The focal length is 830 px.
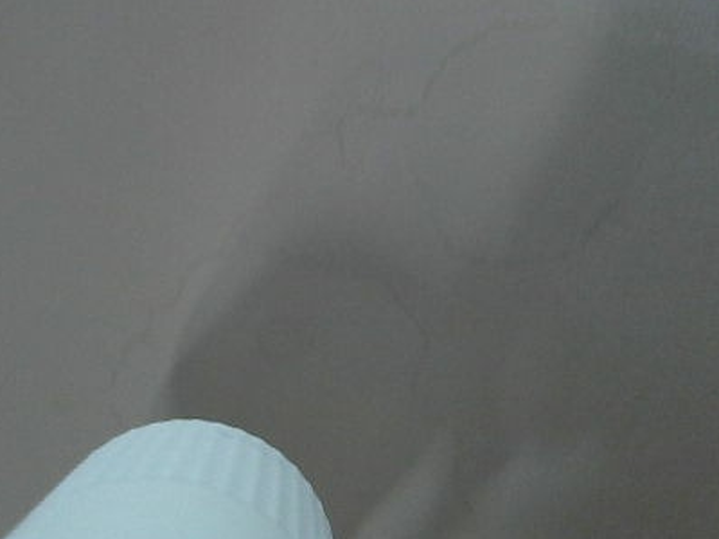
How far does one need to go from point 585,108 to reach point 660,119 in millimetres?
19

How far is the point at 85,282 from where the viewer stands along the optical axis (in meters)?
0.269

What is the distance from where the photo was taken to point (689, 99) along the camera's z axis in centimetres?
22.8

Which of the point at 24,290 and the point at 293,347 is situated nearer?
the point at 293,347

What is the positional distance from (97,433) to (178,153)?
9.7 centimetres

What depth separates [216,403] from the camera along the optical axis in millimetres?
259

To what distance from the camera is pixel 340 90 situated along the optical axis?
249mm

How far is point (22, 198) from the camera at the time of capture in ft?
0.900

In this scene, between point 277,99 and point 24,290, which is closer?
point 277,99

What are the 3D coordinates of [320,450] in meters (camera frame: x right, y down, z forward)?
(-0.012, 0.055, 0.252)

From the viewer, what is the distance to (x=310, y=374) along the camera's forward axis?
25.2 cm

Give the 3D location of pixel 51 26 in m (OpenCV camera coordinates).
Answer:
(-0.103, -0.082, 0.271)

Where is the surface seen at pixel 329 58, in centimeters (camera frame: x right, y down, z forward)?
(-0.9, -6.3, 24.9)

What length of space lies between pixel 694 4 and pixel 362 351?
0.129 meters

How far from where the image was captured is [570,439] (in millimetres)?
236

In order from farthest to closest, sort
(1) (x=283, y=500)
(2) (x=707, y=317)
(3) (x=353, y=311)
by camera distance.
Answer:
(3) (x=353, y=311)
(2) (x=707, y=317)
(1) (x=283, y=500)

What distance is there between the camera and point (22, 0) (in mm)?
273

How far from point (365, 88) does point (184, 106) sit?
0.059m

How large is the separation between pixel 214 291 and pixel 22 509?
10.4 cm

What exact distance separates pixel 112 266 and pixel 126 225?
0.015 metres

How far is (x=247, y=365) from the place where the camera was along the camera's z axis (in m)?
0.257

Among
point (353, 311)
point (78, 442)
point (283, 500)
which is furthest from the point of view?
point (78, 442)
